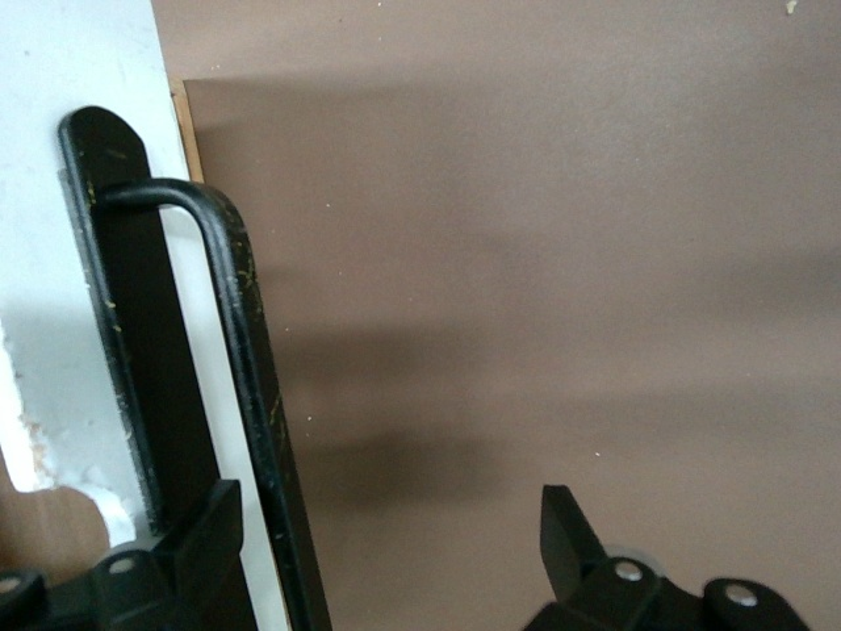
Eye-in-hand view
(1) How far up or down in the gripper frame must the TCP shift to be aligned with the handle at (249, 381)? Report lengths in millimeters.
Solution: Move 50 mm up.
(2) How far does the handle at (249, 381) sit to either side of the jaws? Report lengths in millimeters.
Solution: It's 34 mm left.
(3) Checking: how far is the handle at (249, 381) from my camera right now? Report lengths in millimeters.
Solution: The camera is 128 mm from the handle at (249, 381).
